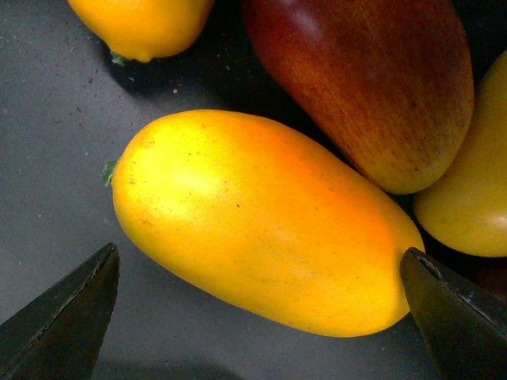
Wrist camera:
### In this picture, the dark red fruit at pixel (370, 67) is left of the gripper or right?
Easy: right.

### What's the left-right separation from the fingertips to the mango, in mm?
Probably 1 millimetre left.

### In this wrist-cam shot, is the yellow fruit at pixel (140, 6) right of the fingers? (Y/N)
N.

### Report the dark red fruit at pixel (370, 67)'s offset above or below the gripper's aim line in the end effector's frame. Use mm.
That's 50 millimetres up, gripper frame.

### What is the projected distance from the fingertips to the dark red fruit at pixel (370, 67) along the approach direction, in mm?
21 millimetres along the approach axis.

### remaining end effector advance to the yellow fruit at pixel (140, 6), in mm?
About 30 millimetres along the axis.

